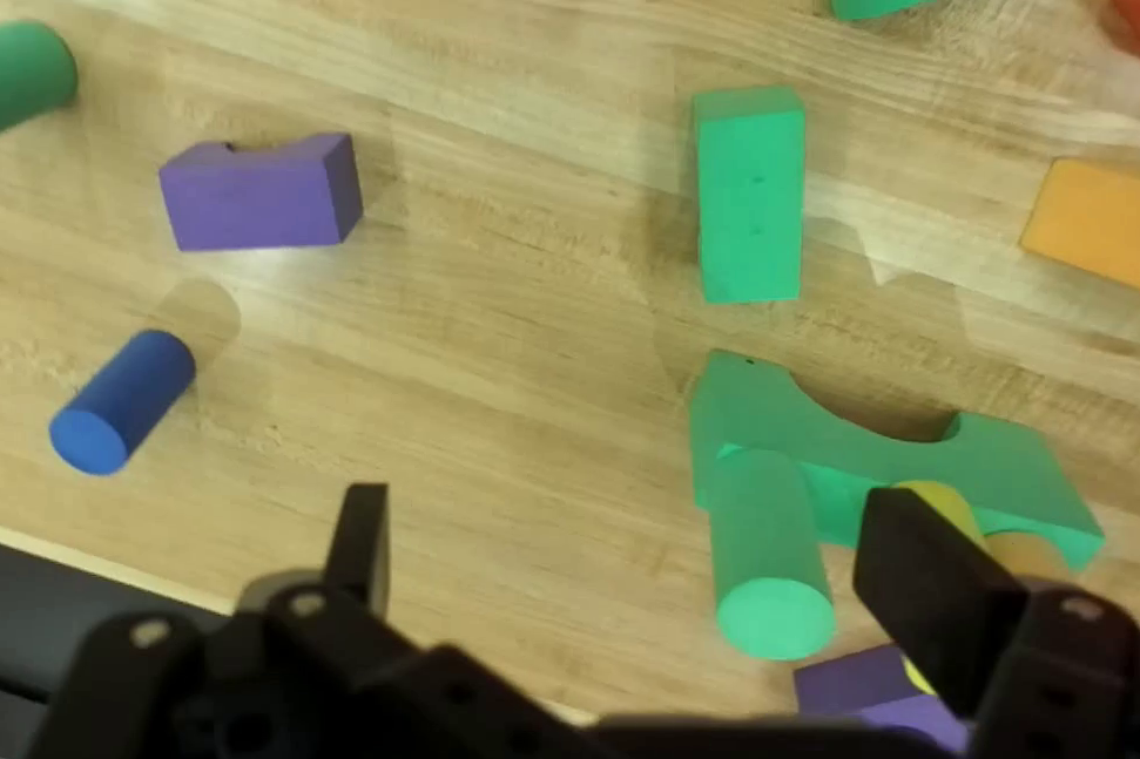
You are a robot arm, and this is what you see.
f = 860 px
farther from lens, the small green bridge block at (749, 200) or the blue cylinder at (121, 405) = blue cylinder
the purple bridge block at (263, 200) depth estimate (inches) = 14.0
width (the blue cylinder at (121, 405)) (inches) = 1.5
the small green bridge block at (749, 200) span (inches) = 3.2
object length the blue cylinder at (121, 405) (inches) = 3.3
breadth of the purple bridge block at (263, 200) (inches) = 1.6
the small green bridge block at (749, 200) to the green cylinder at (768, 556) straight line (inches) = 5.3
